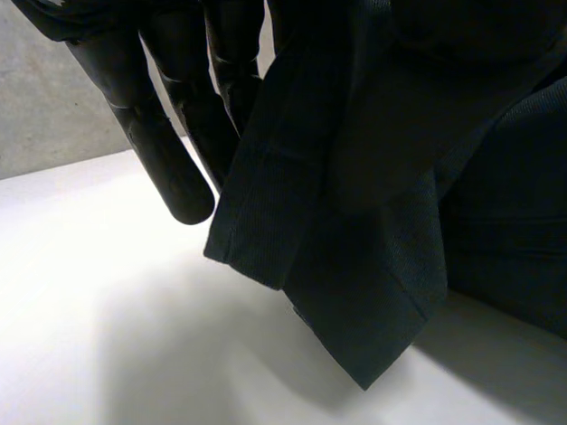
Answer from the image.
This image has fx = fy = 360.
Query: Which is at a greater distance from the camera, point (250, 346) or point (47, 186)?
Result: Point (47, 186)
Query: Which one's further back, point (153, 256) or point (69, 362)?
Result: Point (153, 256)
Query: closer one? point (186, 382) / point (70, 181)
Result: Point (186, 382)
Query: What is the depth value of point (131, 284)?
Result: 23.8 cm
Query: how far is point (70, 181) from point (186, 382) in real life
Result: 40.5 cm
